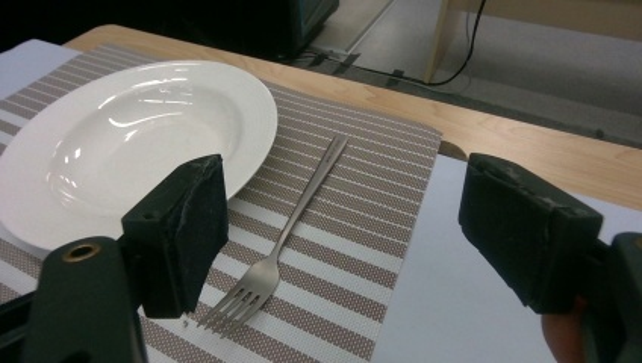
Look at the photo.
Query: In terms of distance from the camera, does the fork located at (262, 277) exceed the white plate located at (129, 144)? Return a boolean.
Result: False
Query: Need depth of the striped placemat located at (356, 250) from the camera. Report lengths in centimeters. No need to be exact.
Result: Depth: 23 cm.
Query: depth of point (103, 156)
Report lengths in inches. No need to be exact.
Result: Point (103, 156) sits about 11 in away.
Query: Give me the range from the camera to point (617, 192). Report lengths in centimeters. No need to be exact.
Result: It's 27 cm away.
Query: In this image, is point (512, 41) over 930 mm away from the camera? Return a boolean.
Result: True
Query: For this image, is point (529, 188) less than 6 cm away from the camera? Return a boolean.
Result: False
